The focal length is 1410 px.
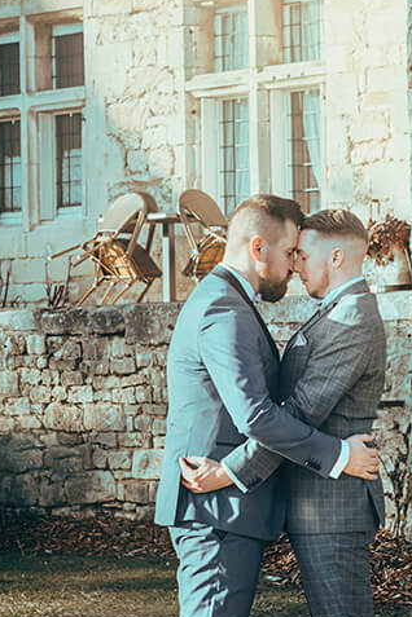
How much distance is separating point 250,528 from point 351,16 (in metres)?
7.94

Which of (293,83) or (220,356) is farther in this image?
(293,83)

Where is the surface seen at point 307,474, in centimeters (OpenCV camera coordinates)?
(28, 46, 390)

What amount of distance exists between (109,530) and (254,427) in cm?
639

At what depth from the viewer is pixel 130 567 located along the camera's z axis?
8.90 meters

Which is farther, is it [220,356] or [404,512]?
[404,512]

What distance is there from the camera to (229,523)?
3.85 m

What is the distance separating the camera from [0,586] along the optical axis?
8.32 meters

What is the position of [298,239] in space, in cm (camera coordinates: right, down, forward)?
(27, -20, 408)

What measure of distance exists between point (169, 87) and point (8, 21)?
2070 millimetres

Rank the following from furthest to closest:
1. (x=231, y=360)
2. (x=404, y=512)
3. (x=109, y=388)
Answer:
1. (x=109, y=388)
2. (x=404, y=512)
3. (x=231, y=360)

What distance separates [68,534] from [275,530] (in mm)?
6242

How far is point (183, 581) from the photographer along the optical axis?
394 centimetres

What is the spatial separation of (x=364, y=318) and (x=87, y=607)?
413cm

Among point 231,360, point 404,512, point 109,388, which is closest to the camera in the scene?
point 231,360

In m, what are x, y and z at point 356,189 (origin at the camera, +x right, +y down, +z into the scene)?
(1.19, -0.94, 11.10)

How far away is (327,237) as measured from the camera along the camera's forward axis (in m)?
4.04

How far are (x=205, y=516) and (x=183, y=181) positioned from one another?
8.44m

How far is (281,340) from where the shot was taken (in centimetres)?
941

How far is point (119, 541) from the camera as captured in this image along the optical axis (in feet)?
31.8

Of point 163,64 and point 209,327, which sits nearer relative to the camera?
point 209,327

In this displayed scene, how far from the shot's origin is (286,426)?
3.76m

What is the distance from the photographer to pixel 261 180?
11.8 metres
